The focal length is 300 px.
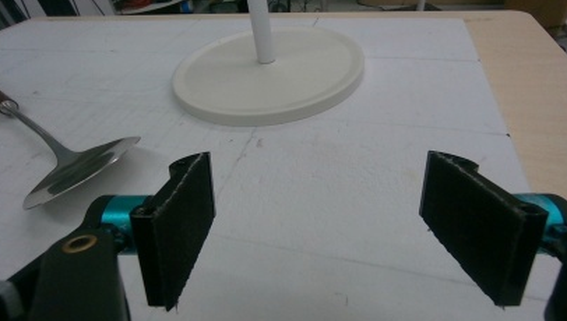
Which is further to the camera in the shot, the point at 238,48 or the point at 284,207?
the point at 238,48

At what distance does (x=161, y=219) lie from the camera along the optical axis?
69 mm

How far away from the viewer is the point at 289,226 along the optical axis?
18.5 centimetres

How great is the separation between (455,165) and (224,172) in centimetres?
16.9

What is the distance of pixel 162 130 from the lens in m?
0.275

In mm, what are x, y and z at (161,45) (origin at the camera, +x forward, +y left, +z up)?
(435, 176, 166)

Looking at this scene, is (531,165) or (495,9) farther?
(495,9)

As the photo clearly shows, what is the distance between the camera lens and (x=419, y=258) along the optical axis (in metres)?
0.162

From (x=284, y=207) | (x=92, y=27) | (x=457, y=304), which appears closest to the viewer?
(x=457, y=304)

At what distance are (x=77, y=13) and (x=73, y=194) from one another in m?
1.491

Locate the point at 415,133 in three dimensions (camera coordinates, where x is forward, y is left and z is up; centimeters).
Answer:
(23.6, -10.3, 2.1)

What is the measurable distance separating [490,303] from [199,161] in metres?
0.150

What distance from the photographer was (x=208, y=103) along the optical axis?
27.8 centimetres

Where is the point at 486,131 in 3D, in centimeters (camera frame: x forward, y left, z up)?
(22.9, -15.6, 2.2)

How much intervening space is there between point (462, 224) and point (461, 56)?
12.01 inches

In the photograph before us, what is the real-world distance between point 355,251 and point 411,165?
0.267 feet

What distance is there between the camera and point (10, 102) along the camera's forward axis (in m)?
0.332

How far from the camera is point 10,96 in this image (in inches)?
14.18

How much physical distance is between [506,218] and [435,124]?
0.635ft

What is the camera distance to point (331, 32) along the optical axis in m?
0.371

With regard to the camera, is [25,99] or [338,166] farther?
[25,99]

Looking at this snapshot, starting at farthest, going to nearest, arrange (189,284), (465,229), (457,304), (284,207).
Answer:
(284,207) > (189,284) > (457,304) > (465,229)

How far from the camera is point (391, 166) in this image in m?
0.213
